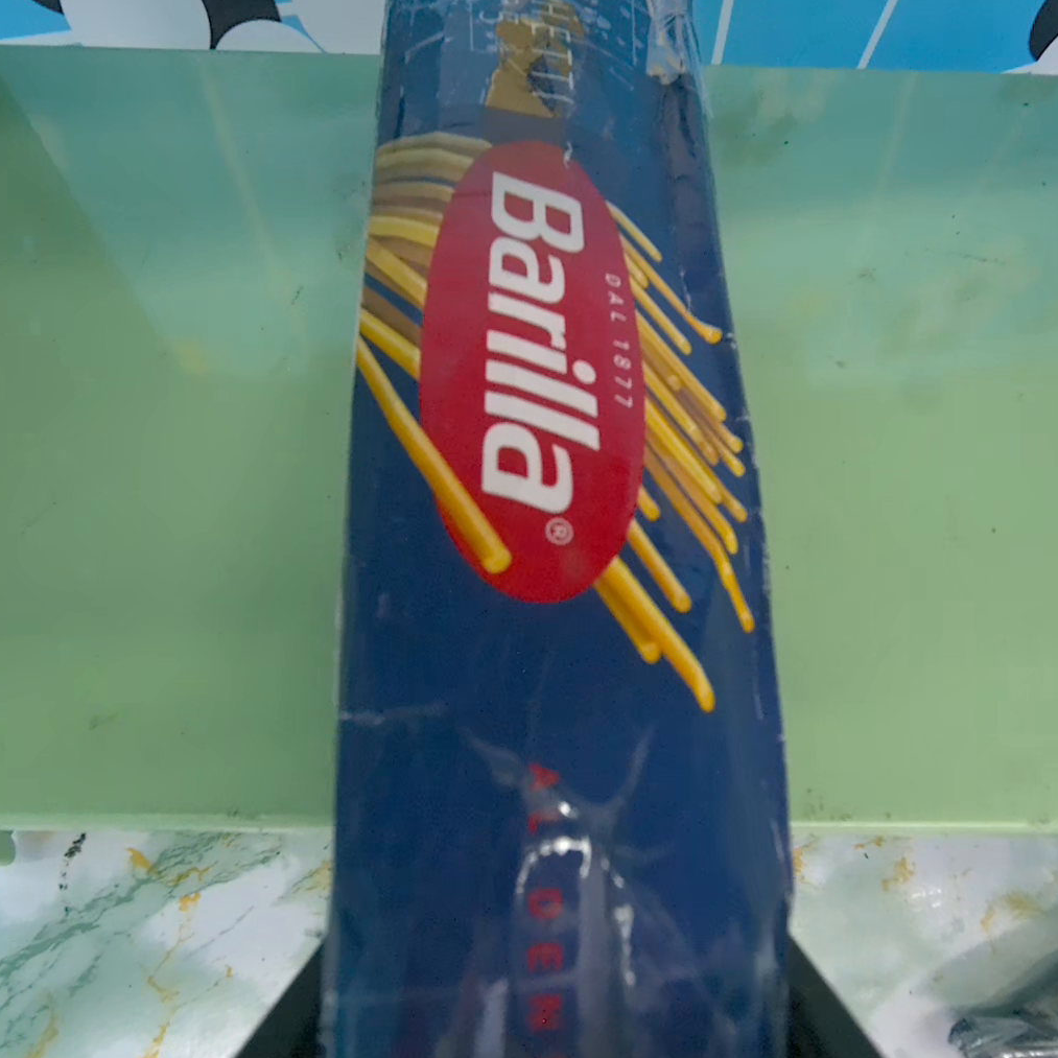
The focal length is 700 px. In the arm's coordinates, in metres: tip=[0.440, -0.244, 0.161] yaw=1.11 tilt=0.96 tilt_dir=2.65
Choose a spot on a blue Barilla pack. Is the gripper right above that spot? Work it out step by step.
Blue Barilla pack: at (554, 1007)
Going straight down, the gripper lands at: (539, 952)
Gap right in the picture ≈ 0.000 m
Gap up in the picture ≈ -0.004 m
Picture right, in the arm's axes = (cos(yaw), sin(yaw)) = (cos(1.11), sin(1.11)) = (0.445, 0.896)
Picture up, in the arm's axes = (-sin(yaw), cos(yaw)) = (-0.896, 0.445)
Move = gap right × picture right + gap up × picture up = 0.000 × (0.445, 0.896) + (-0.004) × (-0.896, 0.445) = (0.004, -0.002) m
Goal = tip + move = (0.440, -0.244) + (0.004, -0.002) = (0.444, -0.246) m
Length of the move = √(0.004² + (-0.002)²) = 0.004 m
Lined up (within 0.02 m)? 0.004 < 0.02, so yes
